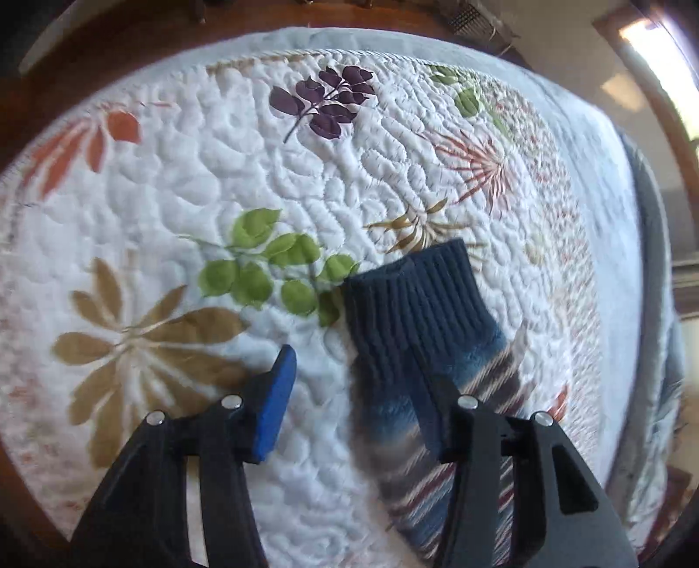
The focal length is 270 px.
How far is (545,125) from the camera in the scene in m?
0.228

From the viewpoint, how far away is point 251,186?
108 millimetres

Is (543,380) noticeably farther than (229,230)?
Yes

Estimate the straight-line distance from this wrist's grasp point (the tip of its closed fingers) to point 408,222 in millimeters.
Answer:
78

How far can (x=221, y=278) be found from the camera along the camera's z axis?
102 millimetres

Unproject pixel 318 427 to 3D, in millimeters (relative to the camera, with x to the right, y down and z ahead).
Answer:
(-15, 64, 110)

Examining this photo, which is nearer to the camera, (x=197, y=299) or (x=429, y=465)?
(x=197, y=299)

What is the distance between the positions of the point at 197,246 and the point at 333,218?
63 mm

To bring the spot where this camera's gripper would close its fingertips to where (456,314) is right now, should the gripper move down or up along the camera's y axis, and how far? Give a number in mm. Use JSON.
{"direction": "up", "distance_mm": 21}

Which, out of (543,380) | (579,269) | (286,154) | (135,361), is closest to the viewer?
(135,361)

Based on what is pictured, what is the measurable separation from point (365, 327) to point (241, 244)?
6.6 cm

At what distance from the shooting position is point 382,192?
0.436 feet

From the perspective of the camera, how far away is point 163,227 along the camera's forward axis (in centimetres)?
9.2

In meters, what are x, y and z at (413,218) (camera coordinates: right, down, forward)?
(0.034, -0.038, 0.141)

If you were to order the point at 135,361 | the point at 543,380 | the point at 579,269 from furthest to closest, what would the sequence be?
the point at 579,269 → the point at 543,380 → the point at 135,361

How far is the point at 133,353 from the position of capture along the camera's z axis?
0.082m

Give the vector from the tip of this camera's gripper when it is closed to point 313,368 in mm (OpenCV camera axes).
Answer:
(-18, -1, -17)

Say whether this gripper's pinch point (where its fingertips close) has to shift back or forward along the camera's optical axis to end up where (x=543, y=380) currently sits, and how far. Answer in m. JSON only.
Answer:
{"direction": "forward", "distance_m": 0.049}

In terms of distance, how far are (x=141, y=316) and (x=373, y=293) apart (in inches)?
4.10

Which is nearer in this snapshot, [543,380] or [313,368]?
[313,368]

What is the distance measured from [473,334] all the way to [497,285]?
4.0 centimetres

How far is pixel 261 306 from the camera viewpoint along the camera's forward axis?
107 mm

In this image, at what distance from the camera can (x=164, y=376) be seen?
0.088m

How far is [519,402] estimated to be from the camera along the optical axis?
0.161 metres

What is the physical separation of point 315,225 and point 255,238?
28 millimetres

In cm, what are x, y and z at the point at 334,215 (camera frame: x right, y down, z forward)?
(-0.8, -3.4, 12.5)

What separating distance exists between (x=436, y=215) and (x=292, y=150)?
0.086 m
